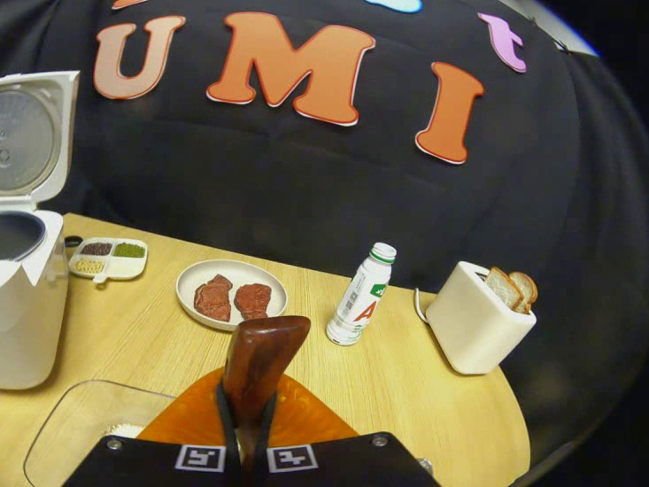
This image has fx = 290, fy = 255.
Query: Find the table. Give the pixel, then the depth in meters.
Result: <436, 398>, 0.372 m
